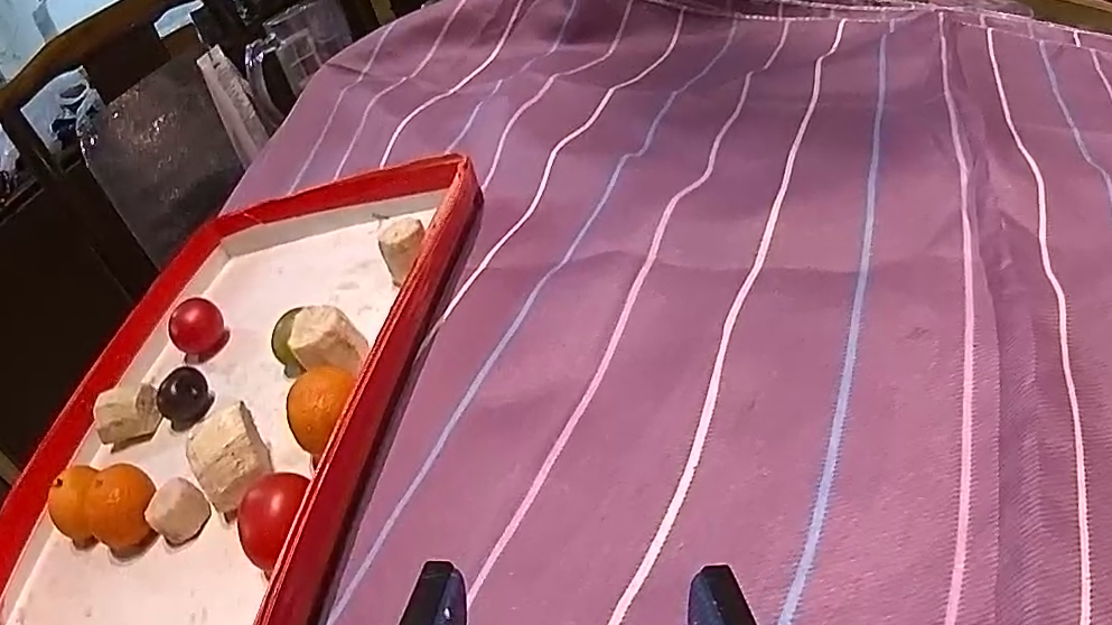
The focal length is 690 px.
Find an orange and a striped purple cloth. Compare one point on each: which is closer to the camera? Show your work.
Orange: at (317, 395), depth ≈ 23.5 cm
Striped purple cloth: at (1052, 395), depth ≈ 18.4 cm
Comparison: 18.4 < 23.5
Answer: striped purple cloth
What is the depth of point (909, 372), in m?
0.211
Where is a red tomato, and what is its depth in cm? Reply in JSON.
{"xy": [268, 507], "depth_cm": 20.6}
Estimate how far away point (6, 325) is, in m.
0.882
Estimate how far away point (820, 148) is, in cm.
31.8
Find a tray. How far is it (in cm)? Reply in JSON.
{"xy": [168, 623], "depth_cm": 21.3}
